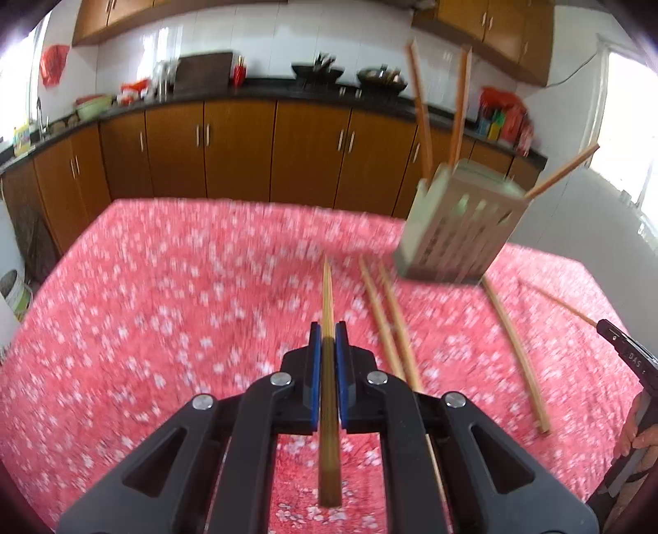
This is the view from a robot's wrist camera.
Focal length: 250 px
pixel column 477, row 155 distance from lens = 126.8cm.
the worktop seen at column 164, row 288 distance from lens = 22.3cm.
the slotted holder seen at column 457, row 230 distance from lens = 24.6cm.
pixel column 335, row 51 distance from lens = 123.8cm.
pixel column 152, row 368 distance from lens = 15.9cm.
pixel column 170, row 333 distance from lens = 18.8cm.
